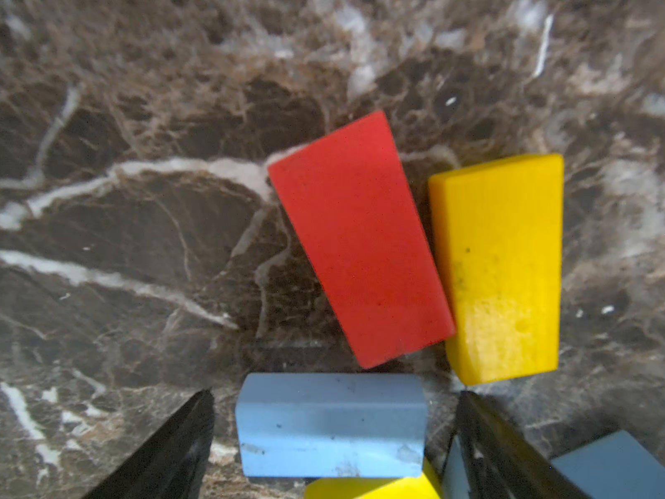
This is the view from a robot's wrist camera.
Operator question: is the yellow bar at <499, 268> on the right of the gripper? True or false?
True

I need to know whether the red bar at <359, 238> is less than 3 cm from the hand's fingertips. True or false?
False

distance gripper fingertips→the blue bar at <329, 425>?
8 mm

